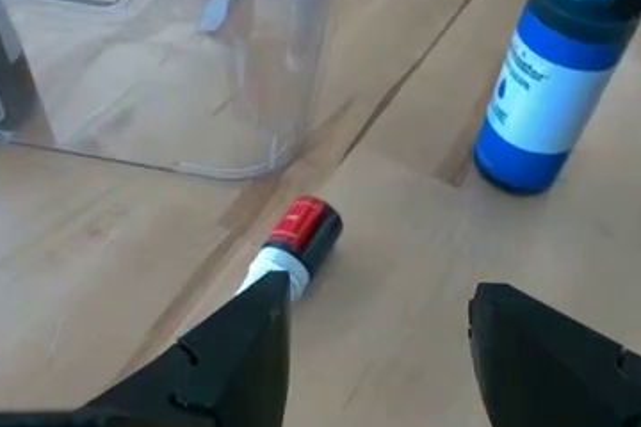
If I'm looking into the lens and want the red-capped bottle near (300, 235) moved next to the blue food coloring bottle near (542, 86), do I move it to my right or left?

left

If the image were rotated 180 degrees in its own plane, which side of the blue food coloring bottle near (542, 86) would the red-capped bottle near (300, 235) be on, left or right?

right

